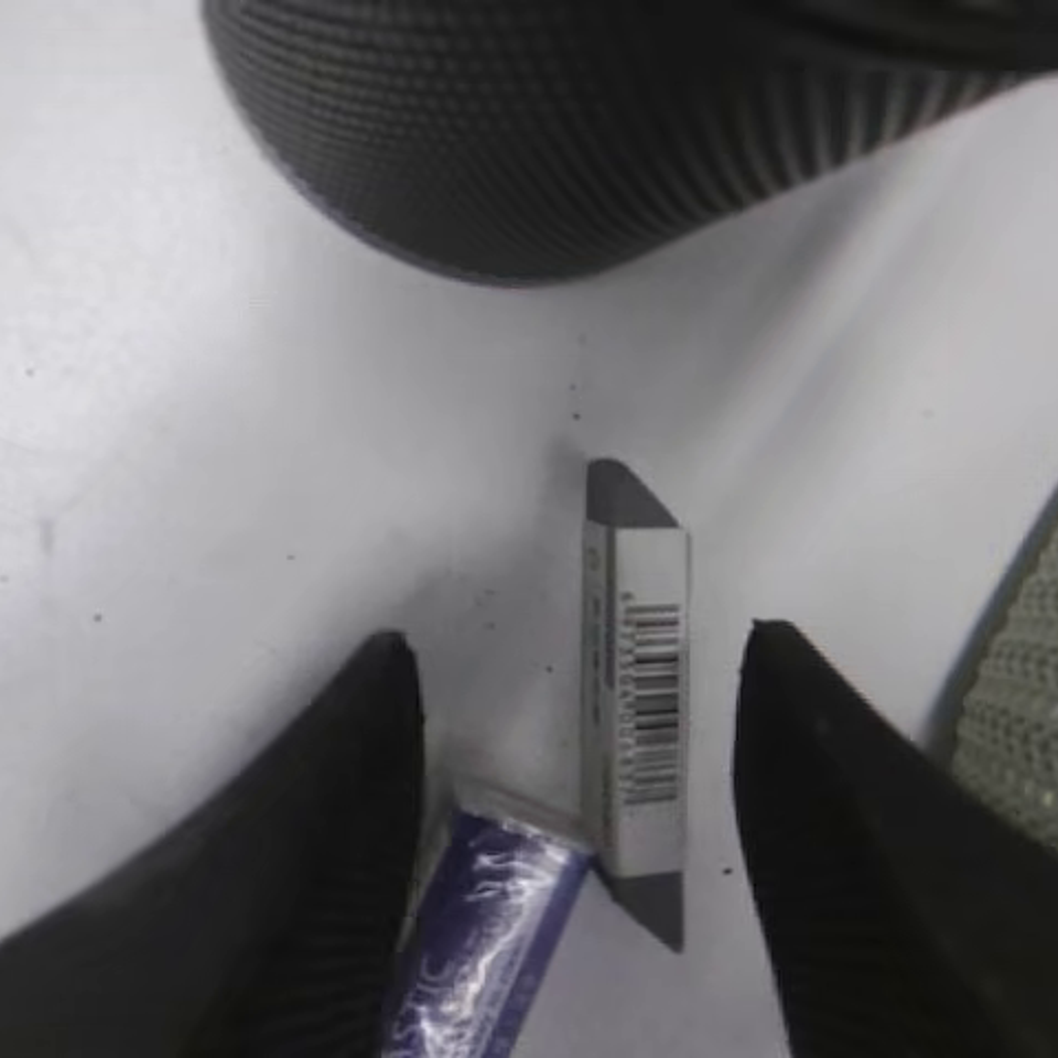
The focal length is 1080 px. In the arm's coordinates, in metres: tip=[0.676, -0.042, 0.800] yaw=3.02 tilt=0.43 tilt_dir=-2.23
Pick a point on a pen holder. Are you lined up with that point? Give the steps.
Pen holder: pixel (547, 111)
Spot straight below the gripper: (532, 659)
Error right in the image ≈ -0.015 m
Error up in the image ≈ 0.055 m
Image right, in the arm's axes = (cos(yaw), sin(yaw)) = (cos(3.02), sin(3.02)) = (-0.993, 0.121)
Image up, in the arm's axes = (-sin(yaw), cos(yaw)) = (-0.121, -0.993)
Move = error right × image right + error up × image up = -0.015 × (-0.993, 0.121) + 0.055 × (-0.121, -0.993) = (0.008, -0.056) m
Goal = tip + move = (0.676, -0.042) + (0.008, -0.056) = (0.684, -0.098) m
Length of the move = √(0.008² + (-0.056)²) = 0.057 m
Lined up (within 0.02 m)? 0.057 ≥ 0.02, so no
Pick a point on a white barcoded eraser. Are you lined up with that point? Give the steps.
White barcoded eraser: pixel (638, 684)
Spot straight below the gripper: (532, 659)
Error right in the image ≈ 0.011 m
Error up in the image ≈ -0.001 m
Image right, in the arm's axes = (cos(yaw), sin(yaw)) = (cos(3.02), sin(3.02)) = (-0.993, 0.121)
Image up, in the arm's axes = (-sin(yaw), cos(yaw)) = (-0.121, -0.993)
Move = error right × image right + error up × image up = 0.011 × (-0.993, 0.121) + (-0.001) × (-0.121, -0.993) = (-0.011, 0.002) m
Goal = tip + move = (0.676, -0.042) + (-0.011, 0.002) = (0.665, -0.040) m
Length of the move = √((-0.011)² + 0.002²) = 0.011 m
Lined up (within 0.02 m)? 0.011 < 0.02, so yes
